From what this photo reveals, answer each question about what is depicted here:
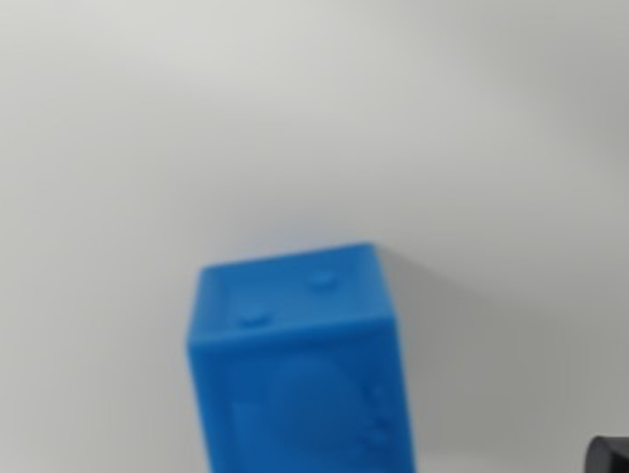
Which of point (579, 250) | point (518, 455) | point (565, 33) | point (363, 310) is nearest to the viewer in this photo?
point (363, 310)

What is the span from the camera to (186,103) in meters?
0.260

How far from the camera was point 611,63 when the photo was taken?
10.38 inches

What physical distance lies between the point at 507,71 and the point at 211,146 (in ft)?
0.286

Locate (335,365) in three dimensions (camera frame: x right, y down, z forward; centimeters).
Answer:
(0.5, 3.3, 23.5)

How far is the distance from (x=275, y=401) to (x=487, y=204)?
0.089 m

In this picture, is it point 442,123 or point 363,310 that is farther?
point 442,123

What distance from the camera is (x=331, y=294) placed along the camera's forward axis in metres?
0.247

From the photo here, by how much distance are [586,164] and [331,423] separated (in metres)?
0.108

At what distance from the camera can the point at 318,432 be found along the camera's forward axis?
0.789ft

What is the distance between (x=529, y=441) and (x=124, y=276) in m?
0.141

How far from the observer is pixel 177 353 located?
0.286 m

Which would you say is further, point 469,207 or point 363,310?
point 469,207

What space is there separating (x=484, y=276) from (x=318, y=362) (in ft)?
0.240

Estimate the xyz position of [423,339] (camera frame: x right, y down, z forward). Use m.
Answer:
(0.034, 0.032, 0.289)

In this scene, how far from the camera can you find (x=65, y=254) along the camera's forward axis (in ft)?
0.896

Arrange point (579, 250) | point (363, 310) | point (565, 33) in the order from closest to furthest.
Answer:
point (363, 310), point (565, 33), point (579, 250)

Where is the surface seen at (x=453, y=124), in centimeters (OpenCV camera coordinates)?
(4.0, -3.2, 26.7)

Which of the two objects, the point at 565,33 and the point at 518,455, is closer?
the point at 565,33

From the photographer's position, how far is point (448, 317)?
0.943 feet

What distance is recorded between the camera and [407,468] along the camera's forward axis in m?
0.243

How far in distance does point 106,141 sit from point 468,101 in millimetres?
105

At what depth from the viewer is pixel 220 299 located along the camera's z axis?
0.254 metres
